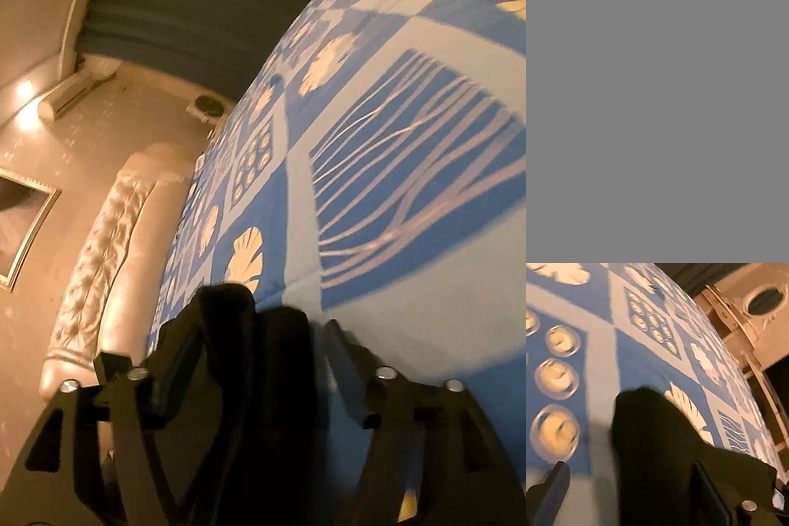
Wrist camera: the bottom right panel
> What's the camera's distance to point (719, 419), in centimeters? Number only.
43.7
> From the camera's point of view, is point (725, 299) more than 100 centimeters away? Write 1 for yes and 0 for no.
1
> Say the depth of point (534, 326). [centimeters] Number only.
17.2
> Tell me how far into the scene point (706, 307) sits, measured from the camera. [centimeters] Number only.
278.9
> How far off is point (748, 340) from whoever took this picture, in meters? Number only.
2.382
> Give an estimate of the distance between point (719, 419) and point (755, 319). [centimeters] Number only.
275.3
